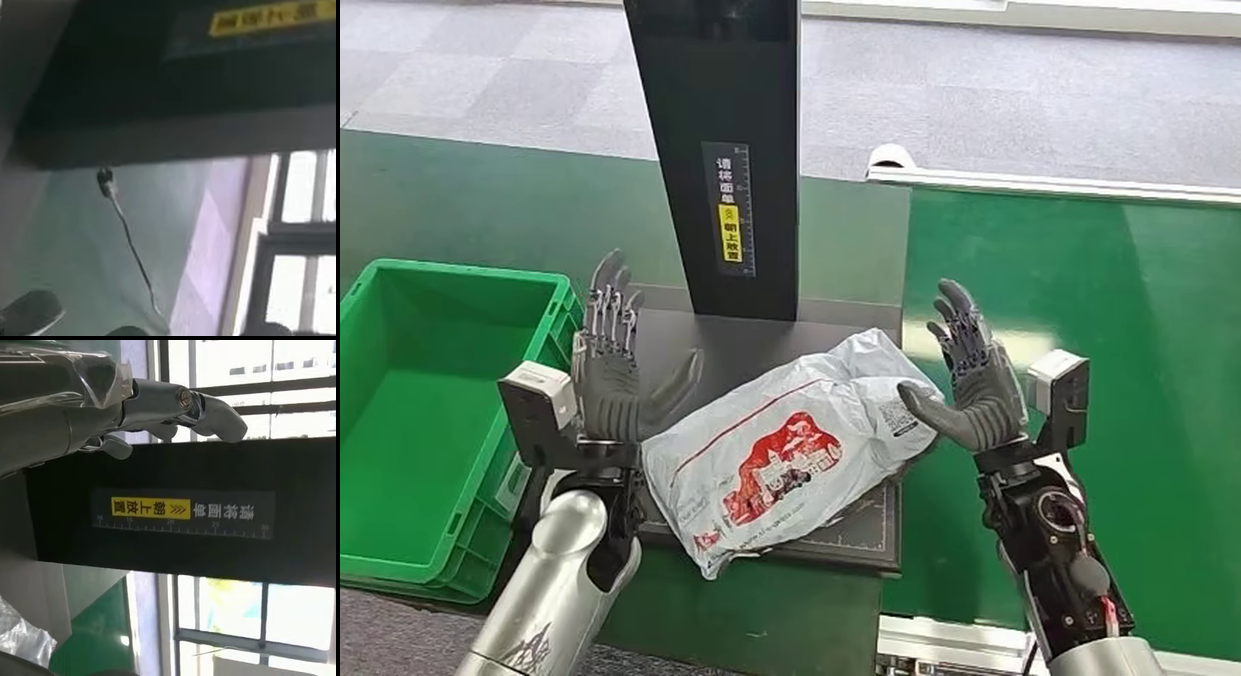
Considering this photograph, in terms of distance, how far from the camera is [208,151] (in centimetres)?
36.1

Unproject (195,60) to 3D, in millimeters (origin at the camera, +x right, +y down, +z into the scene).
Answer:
(16, -65, 382)

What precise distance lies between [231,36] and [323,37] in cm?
5.8

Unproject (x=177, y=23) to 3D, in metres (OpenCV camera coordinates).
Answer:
(0.005, -0.096, 0.416)

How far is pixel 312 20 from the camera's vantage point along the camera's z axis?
1.198ft

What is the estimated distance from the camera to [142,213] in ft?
2.170

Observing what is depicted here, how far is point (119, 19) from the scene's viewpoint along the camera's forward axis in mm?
447

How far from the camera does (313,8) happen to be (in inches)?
14.69

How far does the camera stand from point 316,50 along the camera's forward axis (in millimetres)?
347

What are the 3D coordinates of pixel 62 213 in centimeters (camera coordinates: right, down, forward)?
(-9.0, 3.8, 51.6)

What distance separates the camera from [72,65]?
432 millimetres

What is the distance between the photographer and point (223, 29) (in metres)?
0.392

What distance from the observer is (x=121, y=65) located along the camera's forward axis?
410 mm

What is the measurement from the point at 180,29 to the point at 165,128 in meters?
0.086
